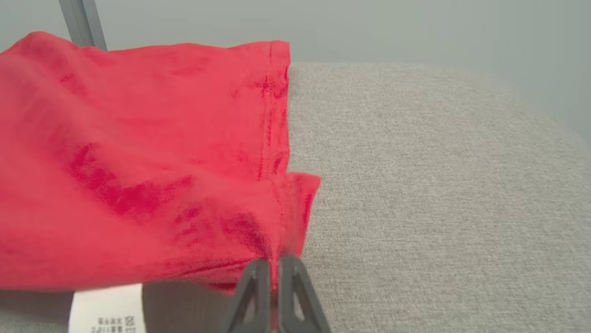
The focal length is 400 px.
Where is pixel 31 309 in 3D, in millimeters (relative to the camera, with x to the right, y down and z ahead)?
(-98, 52, 135)

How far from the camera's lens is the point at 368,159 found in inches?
9.32

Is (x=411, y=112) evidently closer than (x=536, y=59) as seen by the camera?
Yes

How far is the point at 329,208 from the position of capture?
198mm

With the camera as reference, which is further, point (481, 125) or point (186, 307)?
point (481, 125)

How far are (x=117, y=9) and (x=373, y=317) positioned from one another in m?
0.604

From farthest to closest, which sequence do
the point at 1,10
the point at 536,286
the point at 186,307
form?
the point at 1,10 > the point at 536,286 > the point at 186,307

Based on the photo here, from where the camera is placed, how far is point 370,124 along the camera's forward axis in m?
0.272

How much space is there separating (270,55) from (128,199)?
0.681 feet

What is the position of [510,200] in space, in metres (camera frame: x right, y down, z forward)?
(0.113, 0.019, 0.220)

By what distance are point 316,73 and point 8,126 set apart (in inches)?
9.02

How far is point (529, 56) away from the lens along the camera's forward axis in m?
0.647

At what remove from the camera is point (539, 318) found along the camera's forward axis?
0.519ft

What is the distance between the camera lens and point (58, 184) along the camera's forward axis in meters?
0.170

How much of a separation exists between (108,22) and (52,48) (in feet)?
1.299

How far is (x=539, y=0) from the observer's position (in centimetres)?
60.3

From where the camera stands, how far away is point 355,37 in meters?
0.630

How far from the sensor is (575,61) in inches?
25.63

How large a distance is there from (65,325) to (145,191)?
5.8cm

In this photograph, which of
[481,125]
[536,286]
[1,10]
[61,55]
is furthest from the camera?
[1,10]

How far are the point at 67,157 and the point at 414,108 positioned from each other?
0.226 meters

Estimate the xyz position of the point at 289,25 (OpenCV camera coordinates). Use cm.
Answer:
(-1.0, -20.0, 61.9)

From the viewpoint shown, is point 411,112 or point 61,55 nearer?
point 61,55
